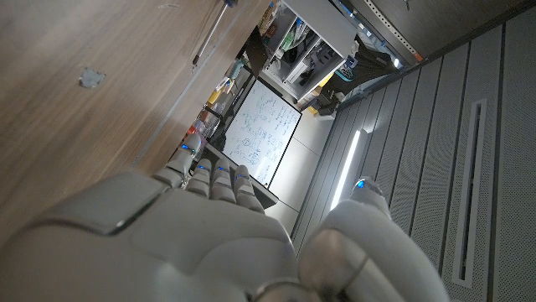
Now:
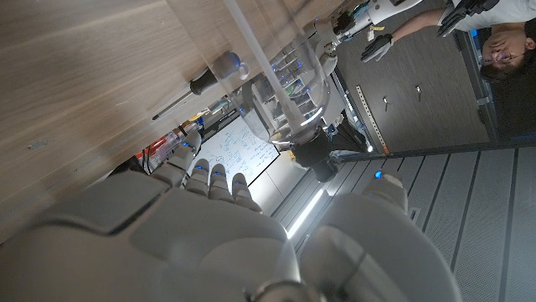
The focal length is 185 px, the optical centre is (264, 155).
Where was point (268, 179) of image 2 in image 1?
[298, 143]
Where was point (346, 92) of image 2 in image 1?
[353, 12]
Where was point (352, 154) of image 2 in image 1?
[378, 81]
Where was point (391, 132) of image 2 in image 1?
[420, 33]
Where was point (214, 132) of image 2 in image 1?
[232, 118]
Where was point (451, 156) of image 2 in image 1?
[507, 26]
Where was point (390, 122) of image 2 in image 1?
[416, 21]
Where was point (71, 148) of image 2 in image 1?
[126, 108]
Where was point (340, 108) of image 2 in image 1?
[352, 34]
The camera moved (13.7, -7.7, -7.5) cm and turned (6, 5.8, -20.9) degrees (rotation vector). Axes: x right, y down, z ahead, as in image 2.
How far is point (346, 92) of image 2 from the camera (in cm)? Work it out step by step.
Same point in image 1: (353, 12)
Lens distortion: small, but non-square pixels can throw off triangulation
Depth: about 224.0 cm
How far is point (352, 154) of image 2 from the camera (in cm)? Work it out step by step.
Same point in image 1: (378, 81)
Lens distortion: small, but non-square pixels can throw off triangulation
Depth: about 265.8 cm
